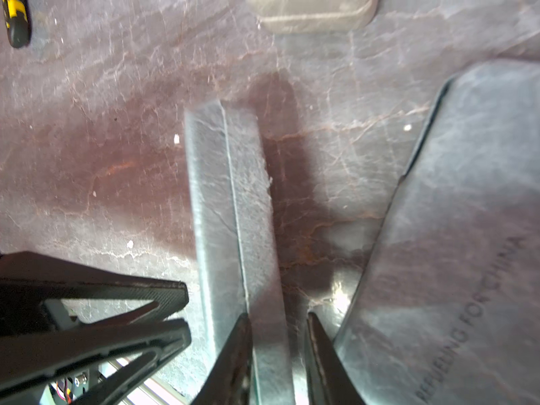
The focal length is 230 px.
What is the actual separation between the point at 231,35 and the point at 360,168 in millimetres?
127

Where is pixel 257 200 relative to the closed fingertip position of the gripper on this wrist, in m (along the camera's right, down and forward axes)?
(-0.009, -0.050, 0.006)

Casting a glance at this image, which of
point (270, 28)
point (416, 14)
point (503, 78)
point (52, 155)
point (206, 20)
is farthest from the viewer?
point (52, 155)

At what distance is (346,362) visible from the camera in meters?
0.101

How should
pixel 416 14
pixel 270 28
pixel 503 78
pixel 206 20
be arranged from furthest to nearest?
pixel 206 20
pixel 270 28
pixel 416 14
pixel 503 78

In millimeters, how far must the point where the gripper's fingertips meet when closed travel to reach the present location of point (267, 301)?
11

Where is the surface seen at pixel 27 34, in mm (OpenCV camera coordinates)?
(-331, -213, 316)

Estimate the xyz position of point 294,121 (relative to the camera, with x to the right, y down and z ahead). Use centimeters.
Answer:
(1.6, -4.8, 14.2)

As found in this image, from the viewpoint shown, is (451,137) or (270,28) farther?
(270,28)

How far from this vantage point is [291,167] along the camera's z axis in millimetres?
145

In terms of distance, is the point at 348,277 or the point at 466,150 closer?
the point at 466,150

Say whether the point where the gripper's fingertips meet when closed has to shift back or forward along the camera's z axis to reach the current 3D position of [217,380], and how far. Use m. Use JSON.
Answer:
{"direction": "back", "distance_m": 0.031}

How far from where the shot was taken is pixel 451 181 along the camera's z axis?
0.079 m

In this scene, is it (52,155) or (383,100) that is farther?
(52,155)

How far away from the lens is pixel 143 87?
0.211 metres

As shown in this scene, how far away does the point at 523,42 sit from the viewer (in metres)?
0.091

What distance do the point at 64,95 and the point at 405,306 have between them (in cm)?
39.6

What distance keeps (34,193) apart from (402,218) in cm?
47.5

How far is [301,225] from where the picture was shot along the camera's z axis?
5.69 inches

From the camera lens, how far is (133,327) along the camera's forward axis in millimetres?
101

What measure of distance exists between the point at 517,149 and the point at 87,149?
34.7cm

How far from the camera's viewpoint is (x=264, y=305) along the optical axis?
100 mm

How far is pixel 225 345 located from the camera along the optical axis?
7.7 centimetres

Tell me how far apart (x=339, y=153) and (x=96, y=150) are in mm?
263

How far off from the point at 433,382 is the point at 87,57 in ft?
1.236

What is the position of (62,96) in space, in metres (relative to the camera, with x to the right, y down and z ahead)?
(-0.255, -0.123, 0.285)

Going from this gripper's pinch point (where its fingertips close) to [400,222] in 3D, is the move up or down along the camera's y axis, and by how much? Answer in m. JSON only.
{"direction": "up", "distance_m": 0.042}
